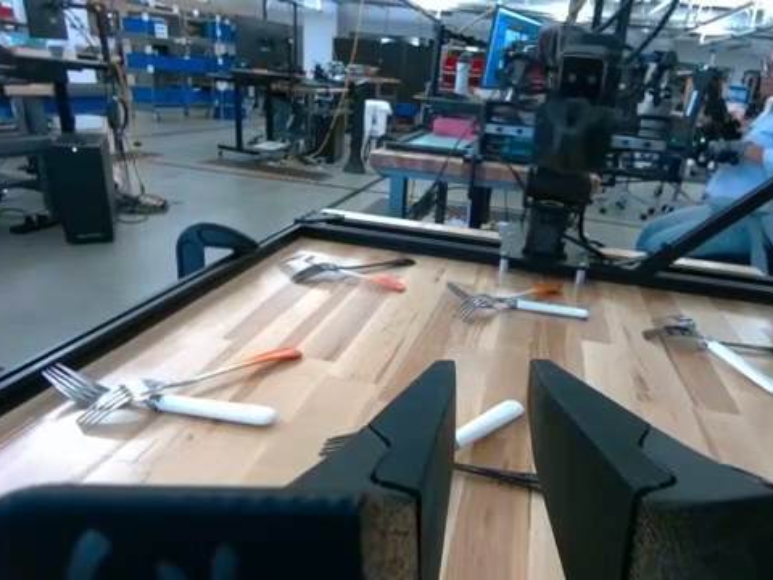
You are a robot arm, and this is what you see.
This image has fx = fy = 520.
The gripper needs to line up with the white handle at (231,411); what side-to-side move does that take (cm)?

About 17.0 cm to the left, I think.

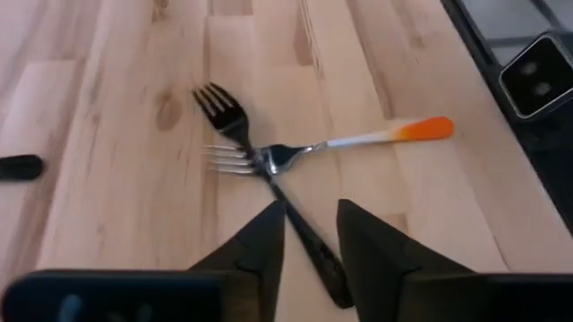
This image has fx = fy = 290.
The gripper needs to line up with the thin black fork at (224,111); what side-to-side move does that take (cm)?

About 5.6 cm to the left, I think.

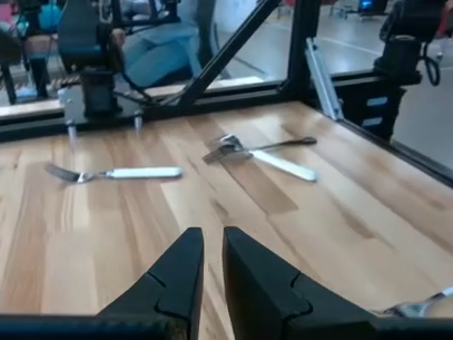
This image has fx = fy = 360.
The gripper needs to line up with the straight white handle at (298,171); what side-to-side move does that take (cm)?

About 13.1 cm to the right, I think.

